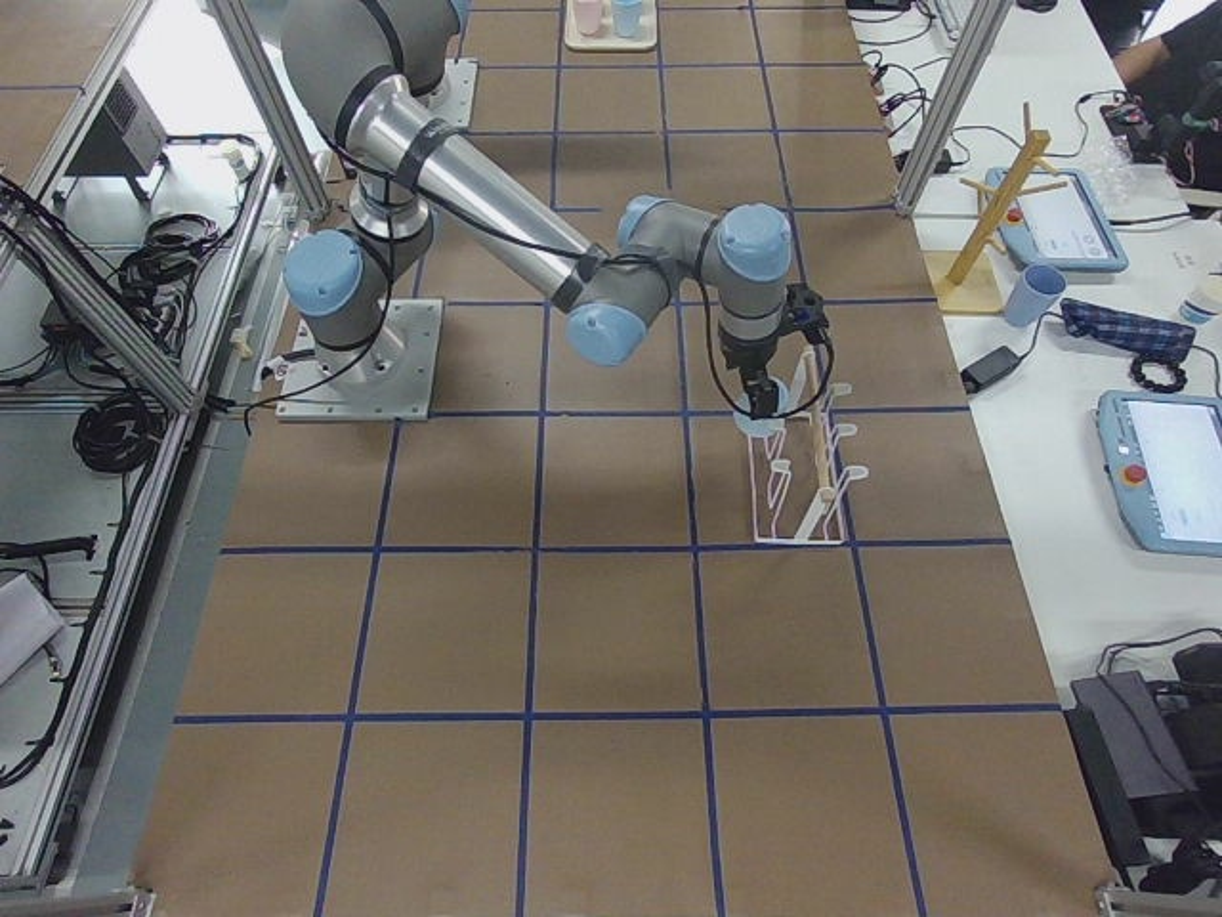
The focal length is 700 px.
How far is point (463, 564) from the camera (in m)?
1.049
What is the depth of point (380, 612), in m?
1.014
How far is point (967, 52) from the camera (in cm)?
113.6
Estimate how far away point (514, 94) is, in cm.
160.1
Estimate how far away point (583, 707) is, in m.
0.949
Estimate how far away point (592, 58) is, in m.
1.670
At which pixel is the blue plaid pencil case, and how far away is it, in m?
(1093, 323), 1.319 m
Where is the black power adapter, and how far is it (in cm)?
(988, 369), 127.9 cm
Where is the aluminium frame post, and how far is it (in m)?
(978, 33), 1.103 m
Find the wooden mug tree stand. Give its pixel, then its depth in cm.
(970, 279), 139.7 cm
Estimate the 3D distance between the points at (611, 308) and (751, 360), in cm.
24.8
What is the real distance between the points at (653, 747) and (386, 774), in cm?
34.7
